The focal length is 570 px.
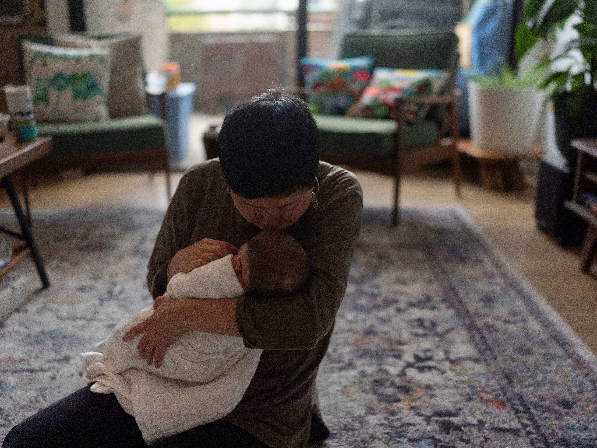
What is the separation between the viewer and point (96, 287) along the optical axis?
7.70 feet

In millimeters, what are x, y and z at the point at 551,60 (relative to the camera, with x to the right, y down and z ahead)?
(1204, -780, 2724)

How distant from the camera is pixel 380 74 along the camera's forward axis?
349 cm

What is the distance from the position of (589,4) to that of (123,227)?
8.30 feet

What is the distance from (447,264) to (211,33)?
3405 millimetres

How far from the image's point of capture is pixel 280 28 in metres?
4.70

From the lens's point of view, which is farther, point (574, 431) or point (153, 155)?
point (153, 155)

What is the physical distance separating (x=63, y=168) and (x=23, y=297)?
98 centimetres

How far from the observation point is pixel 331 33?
4381 millimetres

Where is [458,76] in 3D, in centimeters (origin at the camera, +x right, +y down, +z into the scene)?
(119, -110, 423)

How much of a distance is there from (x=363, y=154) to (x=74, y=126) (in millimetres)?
1574

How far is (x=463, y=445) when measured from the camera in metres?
1.47

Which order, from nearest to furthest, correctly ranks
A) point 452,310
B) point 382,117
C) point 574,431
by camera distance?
point 574,431 → point 452,310 → point 382,117

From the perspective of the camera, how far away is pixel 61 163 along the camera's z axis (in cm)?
294

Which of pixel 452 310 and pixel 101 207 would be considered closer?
pixel 452 310

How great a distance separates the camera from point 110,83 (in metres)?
3.47

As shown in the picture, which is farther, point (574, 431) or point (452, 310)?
point (452, 310)

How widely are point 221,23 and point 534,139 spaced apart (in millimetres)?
2725

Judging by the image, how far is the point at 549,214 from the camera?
2.89 m

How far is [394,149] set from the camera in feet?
9.84

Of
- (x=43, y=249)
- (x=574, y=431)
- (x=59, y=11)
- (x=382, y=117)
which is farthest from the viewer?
(x=59, y=11)

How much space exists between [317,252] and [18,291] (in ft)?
5.10

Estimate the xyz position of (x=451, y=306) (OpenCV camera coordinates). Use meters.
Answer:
(0.60, 0.32, 2.23)
